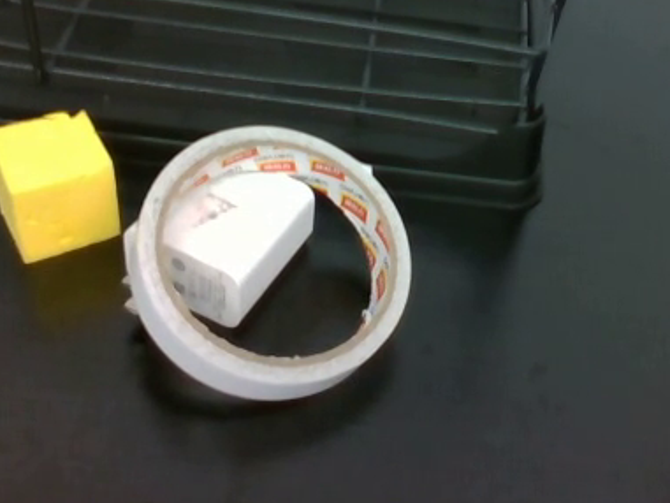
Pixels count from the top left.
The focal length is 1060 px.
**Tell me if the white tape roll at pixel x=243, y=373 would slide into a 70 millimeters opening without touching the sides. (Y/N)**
N

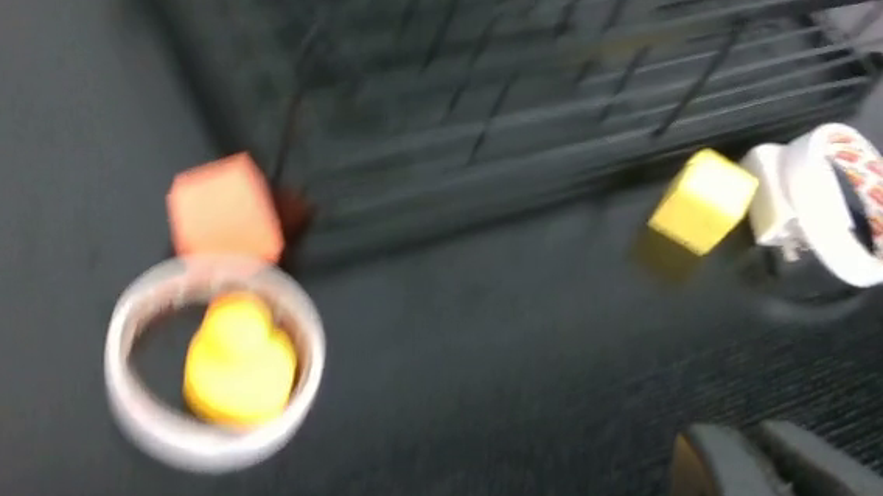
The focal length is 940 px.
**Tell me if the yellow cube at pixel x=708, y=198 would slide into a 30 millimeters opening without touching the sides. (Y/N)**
N

